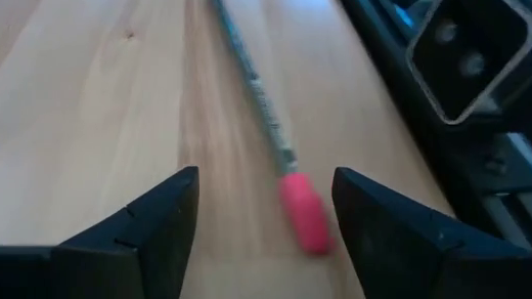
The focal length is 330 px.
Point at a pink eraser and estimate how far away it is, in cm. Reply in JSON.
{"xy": [301, 200], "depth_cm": 10.8}
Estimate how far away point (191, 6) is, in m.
0.21
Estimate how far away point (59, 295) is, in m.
0.04
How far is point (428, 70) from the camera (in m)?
0.13
